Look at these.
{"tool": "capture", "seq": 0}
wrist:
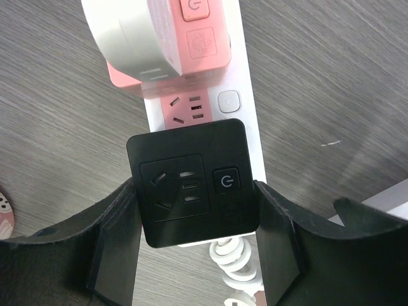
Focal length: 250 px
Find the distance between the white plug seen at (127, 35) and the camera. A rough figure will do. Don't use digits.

Seven centimetres.

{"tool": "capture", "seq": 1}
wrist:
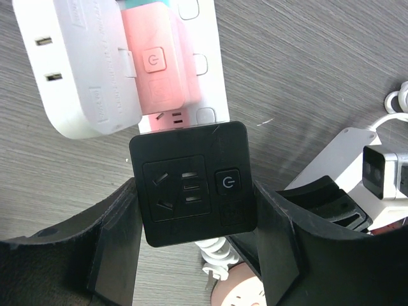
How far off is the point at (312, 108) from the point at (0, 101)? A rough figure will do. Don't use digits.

Thirty-two centimetres.

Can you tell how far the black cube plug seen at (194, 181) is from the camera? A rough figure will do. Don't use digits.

Twelve centimetres.

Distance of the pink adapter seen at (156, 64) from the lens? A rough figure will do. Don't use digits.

Thirteen centimetres.

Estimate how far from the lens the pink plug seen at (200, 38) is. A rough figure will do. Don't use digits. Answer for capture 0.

Twelve centimetres.

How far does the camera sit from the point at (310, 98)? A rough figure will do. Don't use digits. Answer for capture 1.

Thirty centimetres.

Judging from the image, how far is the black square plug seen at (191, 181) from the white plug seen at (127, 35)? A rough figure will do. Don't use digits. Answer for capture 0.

Seven centimetres.

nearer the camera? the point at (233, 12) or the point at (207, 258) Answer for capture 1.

The point at (233, 12).

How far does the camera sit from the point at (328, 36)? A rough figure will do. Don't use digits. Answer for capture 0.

Twenty-four centimetres.

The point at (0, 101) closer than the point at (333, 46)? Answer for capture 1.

Yes.

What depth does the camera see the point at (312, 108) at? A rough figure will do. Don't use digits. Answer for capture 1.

Thirty-one centimetres.

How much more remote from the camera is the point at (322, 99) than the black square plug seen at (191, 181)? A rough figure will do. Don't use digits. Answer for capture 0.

Thirteen centimetres.

